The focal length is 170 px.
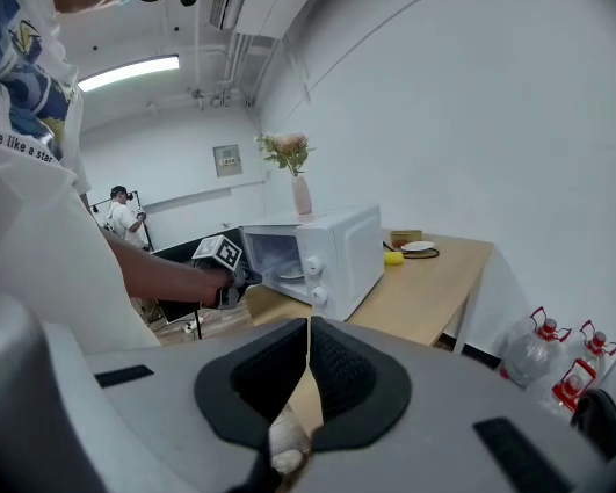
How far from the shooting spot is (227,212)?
119.40 inches

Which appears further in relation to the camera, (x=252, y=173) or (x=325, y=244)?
(x=252, y=173)

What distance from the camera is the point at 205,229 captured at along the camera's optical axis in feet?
9.444

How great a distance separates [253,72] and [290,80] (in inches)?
39.07

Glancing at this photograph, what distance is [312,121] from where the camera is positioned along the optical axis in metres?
1.543

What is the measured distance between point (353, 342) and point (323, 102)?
1.857 metres

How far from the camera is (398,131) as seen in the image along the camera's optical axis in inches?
33.39

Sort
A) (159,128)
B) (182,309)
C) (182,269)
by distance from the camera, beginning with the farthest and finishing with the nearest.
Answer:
(159,128)
(182,309)
(182,269)

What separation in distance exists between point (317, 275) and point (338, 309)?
9.1 cm

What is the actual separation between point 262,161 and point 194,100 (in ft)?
5.713

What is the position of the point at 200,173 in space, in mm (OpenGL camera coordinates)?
(-1908, 1256, -2637)

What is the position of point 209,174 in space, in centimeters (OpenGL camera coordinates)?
(-176.7, 125.7, -272.4)

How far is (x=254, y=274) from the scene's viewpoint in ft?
1.506

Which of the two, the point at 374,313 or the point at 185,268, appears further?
the point at 374,313

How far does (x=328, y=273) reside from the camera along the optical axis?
0.359 metres

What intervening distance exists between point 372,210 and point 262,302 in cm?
45.5

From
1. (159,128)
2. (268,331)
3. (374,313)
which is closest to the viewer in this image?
(268,331)

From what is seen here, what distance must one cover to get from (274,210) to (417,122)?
2.740 m

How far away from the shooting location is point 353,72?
0.923 meters

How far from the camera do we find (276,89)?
6.493 ft

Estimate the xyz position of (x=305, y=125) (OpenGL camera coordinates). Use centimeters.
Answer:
(-2.8, 132.2, -166.6)

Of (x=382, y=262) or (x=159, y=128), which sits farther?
(x=159, y=128)

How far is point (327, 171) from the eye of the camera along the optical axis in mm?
1579
